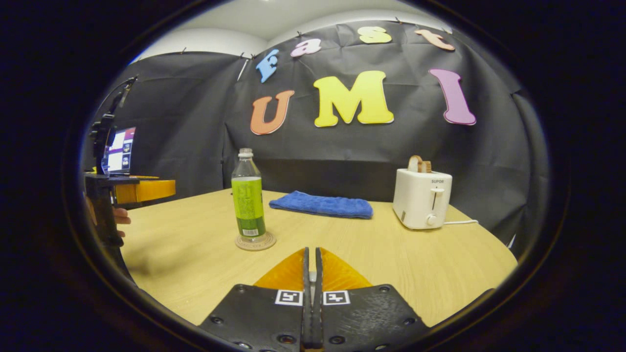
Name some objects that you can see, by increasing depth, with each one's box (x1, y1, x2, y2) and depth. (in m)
- green labeled bottle: [231, 148, 266, 242], 0.255 m
- round wooden coaster: [235, 232, 276, 251], 0.296 m
- white toaster: [393, 169, 452, 229], 0.307 m
- yellow letter: [313, 71, 394, 127], 0.525 m
- blue towel: [269, 191, 373, 219], 0.547 m
- orange letter: [250, 90, 294, 135], 0.813 m

